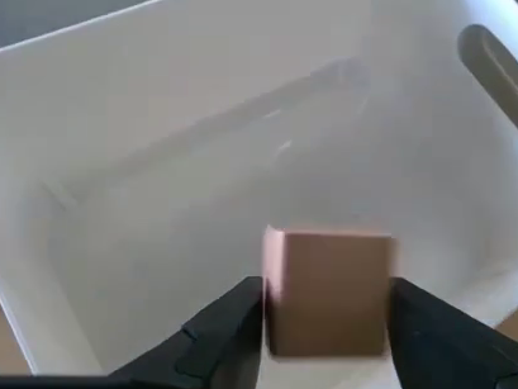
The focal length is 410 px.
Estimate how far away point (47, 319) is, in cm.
15.8
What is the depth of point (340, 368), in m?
0.173
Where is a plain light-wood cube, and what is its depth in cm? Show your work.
Location: (327, 306)
Endpoints: (324, 357), (330, 229)
Span in the image = √((330 - 324)² + (357 - 229)²) = 128 px
Physical span ≈ 2.9 cm
Depth = focal length × physical span / span in the image = 410 × 2.9 / 128 = 9.3 cm
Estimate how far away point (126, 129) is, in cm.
16.4
